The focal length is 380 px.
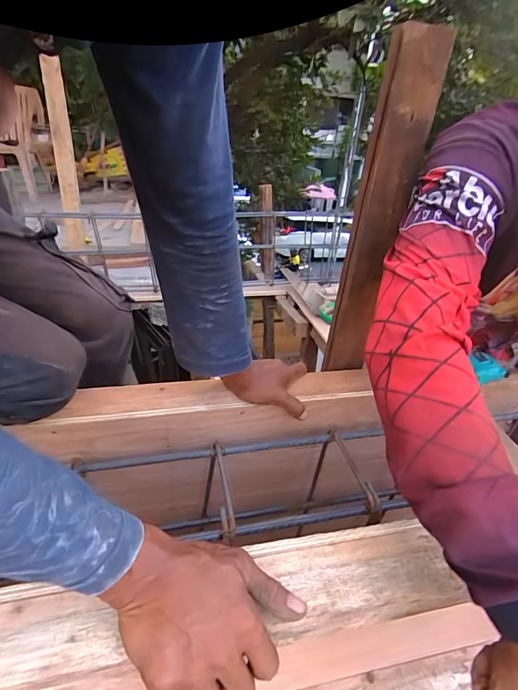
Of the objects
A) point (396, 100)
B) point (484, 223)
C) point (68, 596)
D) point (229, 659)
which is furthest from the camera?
point (396, 100)

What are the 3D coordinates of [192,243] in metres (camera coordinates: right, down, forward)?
(-0.069, -0.106, 0.397)

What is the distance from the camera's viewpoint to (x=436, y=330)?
12.88 inches

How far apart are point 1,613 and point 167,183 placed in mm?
373

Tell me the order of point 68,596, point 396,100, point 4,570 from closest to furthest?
point 4,570
point 68,596
point 396,100

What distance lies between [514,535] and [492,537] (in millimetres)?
19

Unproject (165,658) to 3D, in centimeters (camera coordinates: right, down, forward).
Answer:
(-6.3, 20.9, 25.5)

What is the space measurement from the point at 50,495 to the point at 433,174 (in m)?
0.47

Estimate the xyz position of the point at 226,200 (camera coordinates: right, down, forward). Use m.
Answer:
(-0.033, -0.146, 0.386)

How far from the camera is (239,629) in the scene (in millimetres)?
268

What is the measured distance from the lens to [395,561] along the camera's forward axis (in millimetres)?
353

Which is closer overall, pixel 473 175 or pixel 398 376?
pixel 398 376

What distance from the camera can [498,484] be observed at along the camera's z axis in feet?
0.90

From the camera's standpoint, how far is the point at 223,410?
536 millimetres

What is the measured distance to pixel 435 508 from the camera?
289 millimetres

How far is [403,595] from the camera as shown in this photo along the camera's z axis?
327 millimetres

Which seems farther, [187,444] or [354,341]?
[354,341]

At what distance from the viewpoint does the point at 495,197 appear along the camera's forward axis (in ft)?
1.29

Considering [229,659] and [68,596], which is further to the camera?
[68,596]

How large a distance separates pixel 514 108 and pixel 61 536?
608mm

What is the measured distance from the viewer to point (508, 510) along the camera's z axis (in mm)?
272

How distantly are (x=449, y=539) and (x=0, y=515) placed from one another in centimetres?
29.9

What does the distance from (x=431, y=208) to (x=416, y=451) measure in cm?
25.8
